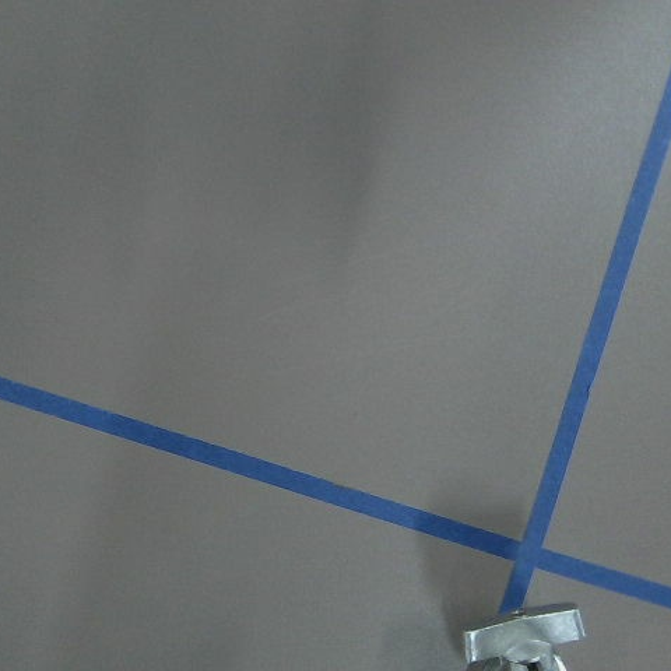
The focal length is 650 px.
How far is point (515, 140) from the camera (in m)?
0.304
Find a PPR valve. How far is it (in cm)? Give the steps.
Pixel: (516, 642)
Opposite edges: (464, 637), (582, 637)
Size in pixels = 582 − 464 = 118 px
Actual size ≈ 4.9 cm
Depth = focal length × actual size ÷ size in pixels = 650 × 4.9 ÷ 118 = 27.0 cm
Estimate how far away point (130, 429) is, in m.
0.310
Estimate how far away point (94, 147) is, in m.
0.304
